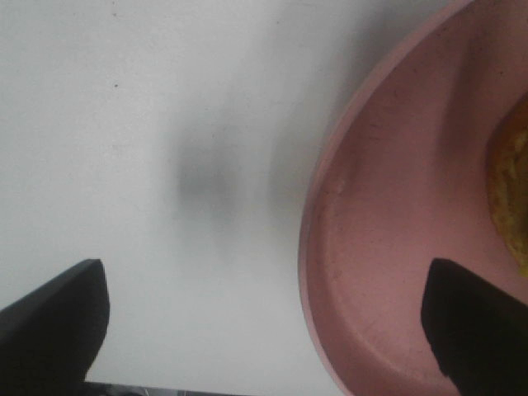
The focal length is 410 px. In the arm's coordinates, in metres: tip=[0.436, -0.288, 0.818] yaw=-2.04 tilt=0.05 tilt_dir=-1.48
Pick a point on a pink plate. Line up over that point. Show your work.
Pink plate: pixel (388, 247)
Spot straight below the gripper: (256, 213)
Gap right in the image ~ 0.057 m
Gap up in the image ~ -0.015 m
Image right, in the arm's axes = (cos(yaw), sin(yaw)) = (cos(-2.04), sin(-2.04)) = (-0.452, -0.892)
Image up, in the arm's axes = (-sin(yaw), cos(yaw)) = (0.892, -0.452)
Move = gap right * image right + gap up * image up = 0.057 * (-0.452, -0.892) + (-0.015) * (0.892, -0.452) = (-0.039, -0.044) m
New position = tip + move = (0.436, -0.288) + (-0.039, -0.044) = (0.397, -0.332) m
Length of the move = sqrt((-0.039)**2 + (-0.044)**2) = 0.059 m
Already lined up (within 0.02 m)? 0.059 >= 0.02, so no
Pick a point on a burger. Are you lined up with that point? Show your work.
Burger: pixel (512, 198)
Spot straight below the gripper: (256, 213)
Gap right in the image ~ 0.098 m
Gap up in the image ~ 0.012 m
Image right, in the arm's axes = (cos(yaw), sin(yaw)) = (cos(-2.04), sin(-2.04)) = (-0.452, -0.892)
Image up, in the arm's axes = (-sin(yaw), cos(yaw)) = (0.892, -0.452)
Move = gap right * image right + gap up * image up = 0.098 * (-0.452, -0.892) + 0.012 * (0.892, -0.452) = (-0.034, -0.093) m
New position = tip + move = (0.436, -0.288) + (-0.034, -0.093) = (0.402, -0.381) m
Length of the move = sqrt((-0.034)**2 + (-0.093)**2) = 0.099 m
Lined up (within 0.02 m)? 0.099 >= 0.02, so no
